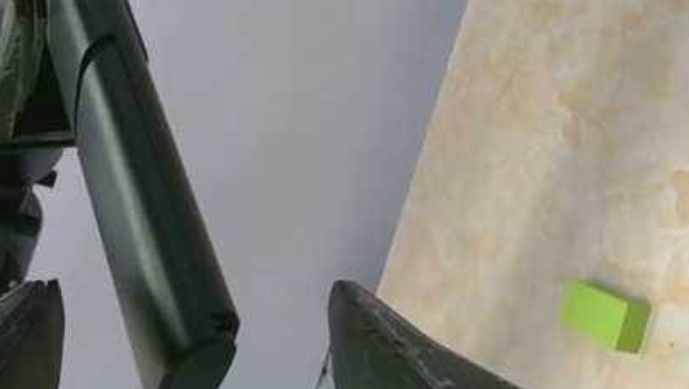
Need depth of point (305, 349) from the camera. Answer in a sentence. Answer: Seen from the camera, point (305, 349) lies at a depth of 79.6 centimetres.
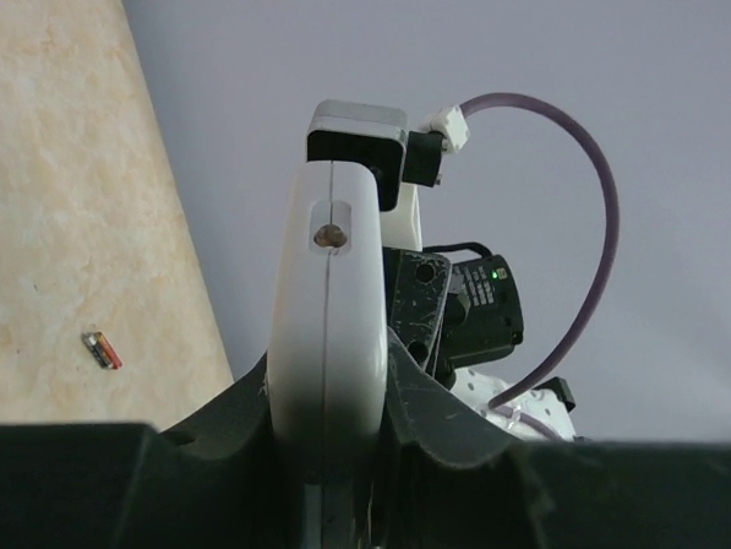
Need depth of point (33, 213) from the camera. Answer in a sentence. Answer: Seen from the camera, point (33, 213) lies at a depth of 44.6 centimetres.
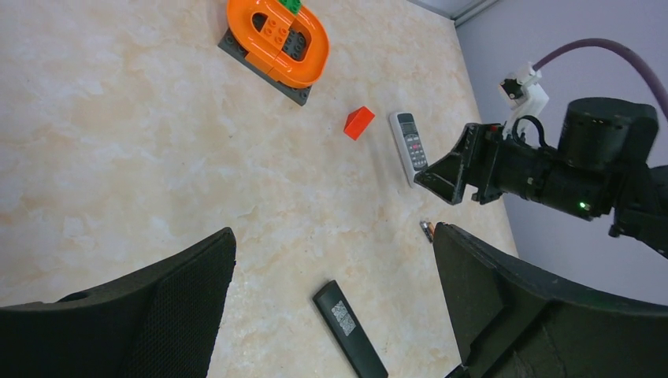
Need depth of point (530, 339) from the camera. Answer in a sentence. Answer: Seen from the camera, point (530, 339) lies at a depth of 7.9 centimetres.
